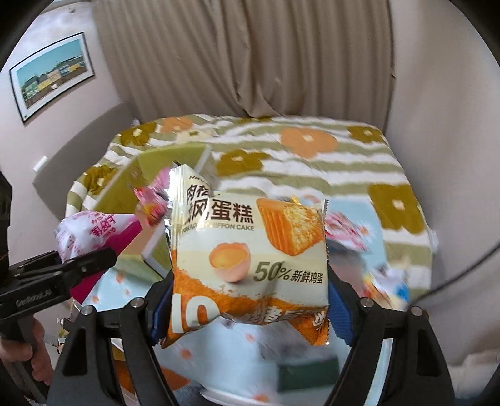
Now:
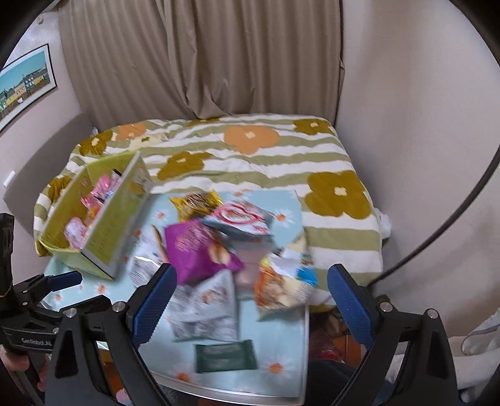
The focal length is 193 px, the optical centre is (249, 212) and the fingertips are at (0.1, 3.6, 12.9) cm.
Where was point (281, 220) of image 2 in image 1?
[364, 234]
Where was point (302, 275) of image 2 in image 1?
[402, 295]
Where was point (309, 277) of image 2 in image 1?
[407, 294]
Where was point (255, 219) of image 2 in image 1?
[352, 233]
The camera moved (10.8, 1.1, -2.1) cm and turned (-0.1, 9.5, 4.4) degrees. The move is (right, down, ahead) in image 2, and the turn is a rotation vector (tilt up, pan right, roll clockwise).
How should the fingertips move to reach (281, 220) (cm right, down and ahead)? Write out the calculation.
Same point in image 1: (364, 234)
Lens distortion: too large to triangulate
Depth: about 38.8 cm
Right of the camera = (x - centre x) * depth / focal length = (281 - 249) * 38.8 / 193 = 6.4 cm
Down from the camera = (y - centre y) * depth / focal length = (220 - 212) * 38.8 / 193 = 1.6 cm
From the fingertips = (right, down, depth) - fingertips = (6.4, 1.6, 38.8) - (0.1, 3.6, 12.9) = (6.3, -2.0, 25.9) cm
Would closing now pinch that exact spot? no
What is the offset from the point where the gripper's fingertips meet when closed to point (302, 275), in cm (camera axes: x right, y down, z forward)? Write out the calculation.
Same point in image 1: (402, 295)
Lens distortion: too large to triangulate
Depth: about 22.5 cm
Right of the camera: about 6.6 cm
Down from the camera: about 7.9 cm
From the fingertips = (right, down, depth) - fingertips = (6.6, 7.9, 22.5) - (0.1, 3.6, 12.9) = (6.5, 4.3, 9.6) cm
Would closing now pinch that exact spot? no
